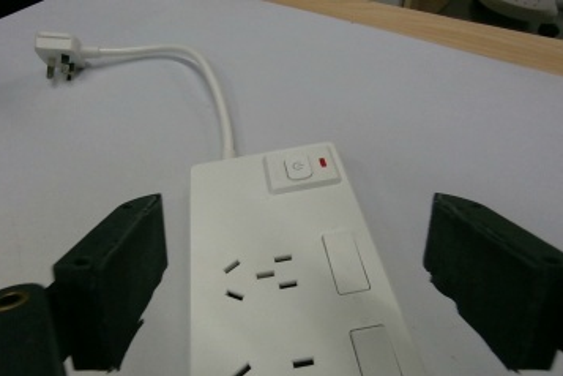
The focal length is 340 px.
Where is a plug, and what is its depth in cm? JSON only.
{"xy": [55, 45], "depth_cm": 30.2}
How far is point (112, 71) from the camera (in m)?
0.325
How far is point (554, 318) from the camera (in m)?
0.065
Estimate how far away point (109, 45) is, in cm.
36.1
